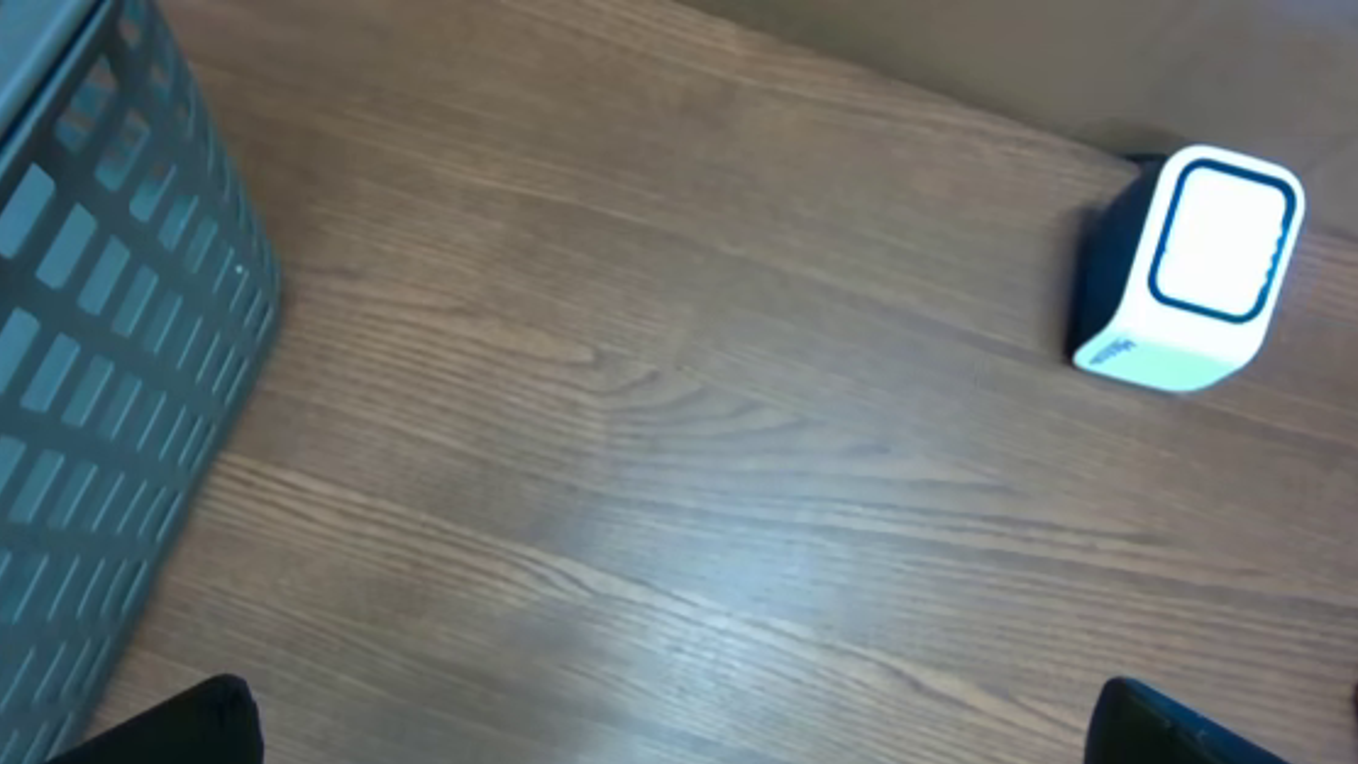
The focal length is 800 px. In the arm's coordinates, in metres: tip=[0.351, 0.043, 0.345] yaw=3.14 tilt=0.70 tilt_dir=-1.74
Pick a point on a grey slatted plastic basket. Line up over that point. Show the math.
Grey slatted plastic basket: pixel (23, 367)
Going straight down, the gripper lands at: (568, 652)
Error right in the picture ≈ -0.175 m
Error up in the picture ≈ 0.088 m
Picture right, in the arm's axes = (cos(yaw), sin(yaw)) = (cos(3.14), sin(3.14)) = (-1.000, 0.002)
Picture up, in the arm's axes = (-sin(yaw), cos(yaw)) = (-0.002, -1.000)
Move = error right × picture right + error up × picture up = -0.175 × (-1.000, 0.002) + 0.088 × (-0.002, -1.000) = (0.175, -0.088) m
New position = tip + move = (0.351, 0.043) + (0.175, -0.088) = (0.526, -0.045) m
Length of the move = √(0.175² + (-0.088)²) = 0.196 m
Lined up to begin with (within 0.02 m)? 0.196 ≥ 0.02, so no
